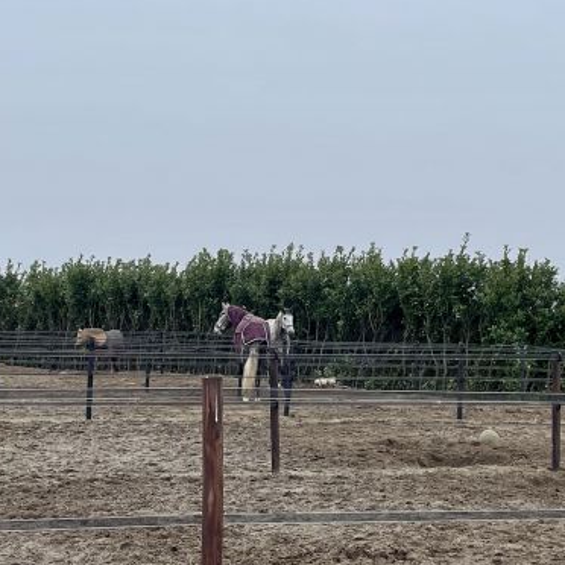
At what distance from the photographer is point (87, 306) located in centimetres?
2912

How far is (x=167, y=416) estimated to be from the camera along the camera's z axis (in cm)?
1385

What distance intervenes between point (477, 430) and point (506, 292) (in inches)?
239

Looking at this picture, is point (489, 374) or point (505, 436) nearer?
point (505, 436)

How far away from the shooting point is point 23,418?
13132 mm

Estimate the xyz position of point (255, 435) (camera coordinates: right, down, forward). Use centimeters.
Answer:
(-27, 157, 1187)

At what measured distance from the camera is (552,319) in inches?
733

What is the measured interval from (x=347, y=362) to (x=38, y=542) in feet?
46.7

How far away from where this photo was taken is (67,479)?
842 centimetres

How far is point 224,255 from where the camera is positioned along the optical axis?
2572 cm

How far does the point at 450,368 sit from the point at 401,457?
764cm

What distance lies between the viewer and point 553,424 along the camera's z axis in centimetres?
936

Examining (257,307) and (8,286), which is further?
(8,286)

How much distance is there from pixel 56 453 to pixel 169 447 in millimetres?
1093

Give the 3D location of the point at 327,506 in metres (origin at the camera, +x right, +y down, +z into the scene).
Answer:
(0.29, 1.45, 7.46)

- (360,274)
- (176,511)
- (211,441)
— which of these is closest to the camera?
(211,441)

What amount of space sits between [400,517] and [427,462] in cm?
549

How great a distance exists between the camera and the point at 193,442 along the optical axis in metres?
11.1

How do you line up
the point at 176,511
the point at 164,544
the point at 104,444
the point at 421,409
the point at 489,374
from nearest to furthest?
the point at 164,544 < the point at 176,511 < the point at 104,444 < the point at 421,409 < the point at 489,374

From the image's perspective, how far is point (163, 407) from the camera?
15036 millimetres

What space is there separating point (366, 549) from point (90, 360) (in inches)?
243

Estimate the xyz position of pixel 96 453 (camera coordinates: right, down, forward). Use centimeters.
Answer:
(-163, 150, 1013)
